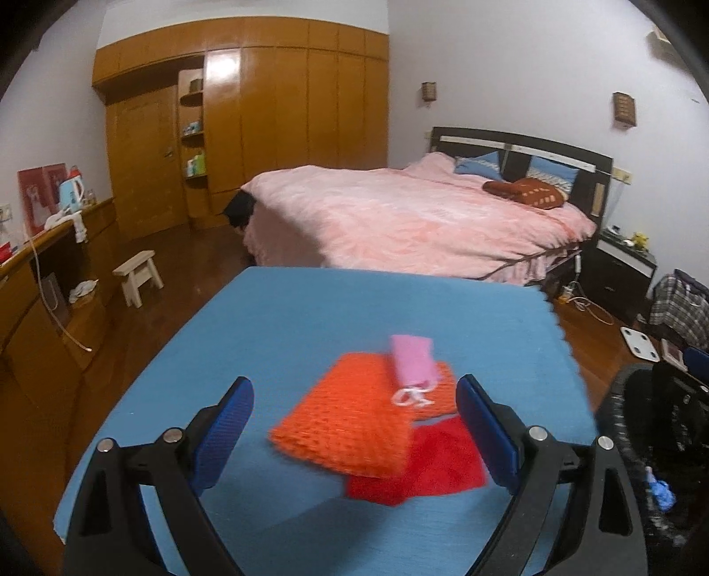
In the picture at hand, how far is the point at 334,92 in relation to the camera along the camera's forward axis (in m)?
2.486

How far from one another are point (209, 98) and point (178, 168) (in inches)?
38.51

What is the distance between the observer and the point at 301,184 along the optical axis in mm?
1154

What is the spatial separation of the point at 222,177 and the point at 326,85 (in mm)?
1601

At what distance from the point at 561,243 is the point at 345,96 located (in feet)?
9.528

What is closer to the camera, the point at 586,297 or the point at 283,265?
the point at 283,265

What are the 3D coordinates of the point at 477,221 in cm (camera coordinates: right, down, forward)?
(40.2, -26.3, 79.8)

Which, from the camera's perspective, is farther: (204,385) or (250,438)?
(204,385)

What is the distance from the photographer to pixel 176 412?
231 mm

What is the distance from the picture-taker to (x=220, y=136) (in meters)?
2.161

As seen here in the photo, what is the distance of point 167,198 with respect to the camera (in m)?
2.546

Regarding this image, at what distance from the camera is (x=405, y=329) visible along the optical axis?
1.189ft

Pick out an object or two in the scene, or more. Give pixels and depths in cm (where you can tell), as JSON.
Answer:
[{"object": "small stool", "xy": [137, 274], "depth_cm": 129.2}, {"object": "red cloth", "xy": [438, 465], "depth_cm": 19.0}, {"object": "blue table", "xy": [310, 319], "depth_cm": 38.2}, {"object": "orange knitted cloth", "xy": [350, 421], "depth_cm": 19.2}, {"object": "desk", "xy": [40, 266]}, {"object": "pink pouch", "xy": [414, 361], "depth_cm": 23.6}]

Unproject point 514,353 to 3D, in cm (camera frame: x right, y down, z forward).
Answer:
(21.3, 6.9, 31.2)

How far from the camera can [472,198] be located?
117.0 centimetres

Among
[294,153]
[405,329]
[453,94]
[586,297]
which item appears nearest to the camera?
[405,329]

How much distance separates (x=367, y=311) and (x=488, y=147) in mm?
2447

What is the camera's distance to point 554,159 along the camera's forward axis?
146.7 cm
